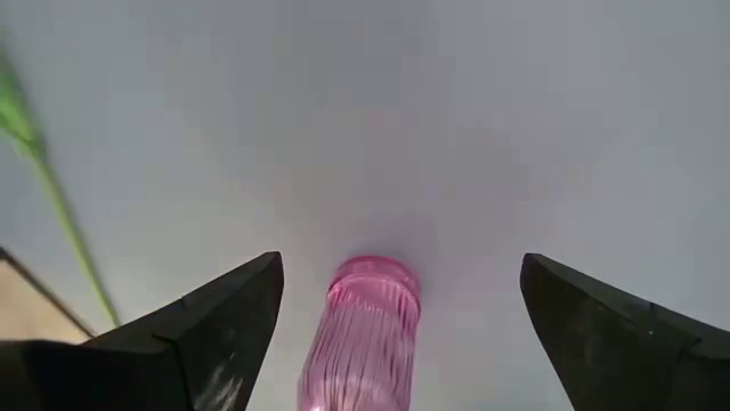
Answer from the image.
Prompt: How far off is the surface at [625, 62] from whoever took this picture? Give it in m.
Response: 0.165 m, roughly.

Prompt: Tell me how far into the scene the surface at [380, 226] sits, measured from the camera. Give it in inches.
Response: The depth is 9.2 in.

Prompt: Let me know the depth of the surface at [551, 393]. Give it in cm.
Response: Looks like 28.6 cm.

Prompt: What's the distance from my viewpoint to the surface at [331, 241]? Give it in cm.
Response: The camera is 24.7 cm from the surface at [331, 241].

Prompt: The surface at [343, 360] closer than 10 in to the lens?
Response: Yes.

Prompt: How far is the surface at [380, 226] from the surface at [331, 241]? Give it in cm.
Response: roughly 3.6 cm

